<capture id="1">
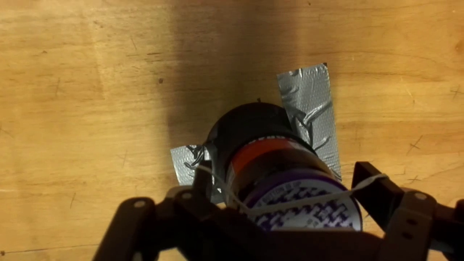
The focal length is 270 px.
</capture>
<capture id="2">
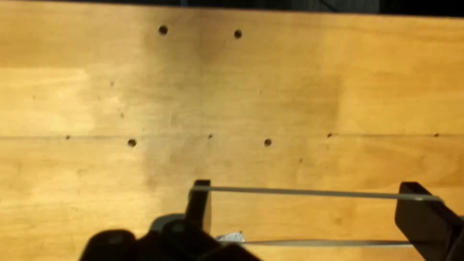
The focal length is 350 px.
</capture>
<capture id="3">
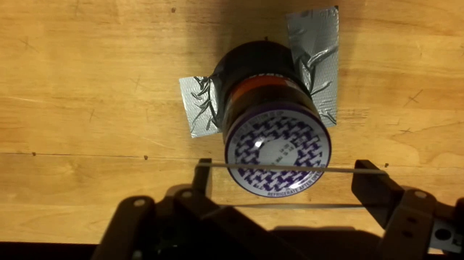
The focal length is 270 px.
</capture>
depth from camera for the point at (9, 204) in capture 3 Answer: Somewhere near 14.1 inches.
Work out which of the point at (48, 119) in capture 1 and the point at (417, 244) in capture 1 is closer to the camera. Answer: That's the point at (417, 244) in capture 1.
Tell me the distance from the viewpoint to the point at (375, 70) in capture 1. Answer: Around 10.2 inches.
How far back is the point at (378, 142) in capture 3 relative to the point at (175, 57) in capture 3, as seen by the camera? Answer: Around 1.7 inches, I think.
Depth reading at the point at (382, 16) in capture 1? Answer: Roughly 9.7 inches.
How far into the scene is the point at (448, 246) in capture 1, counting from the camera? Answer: Roughly 4.5 inches.
